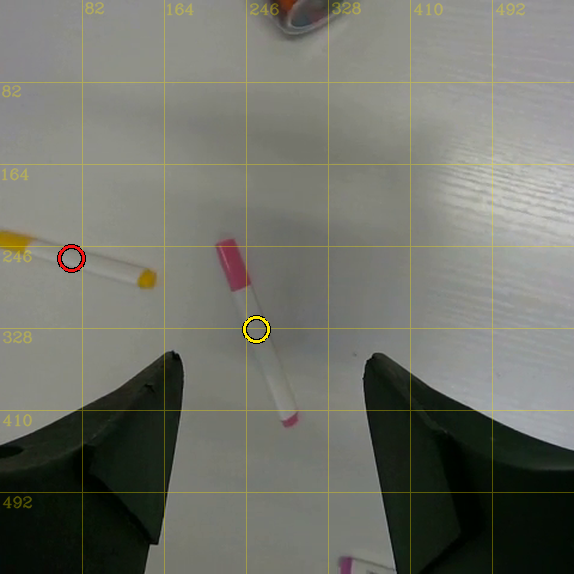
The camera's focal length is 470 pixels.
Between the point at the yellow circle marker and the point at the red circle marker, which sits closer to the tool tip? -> the point at the yellow circle marker
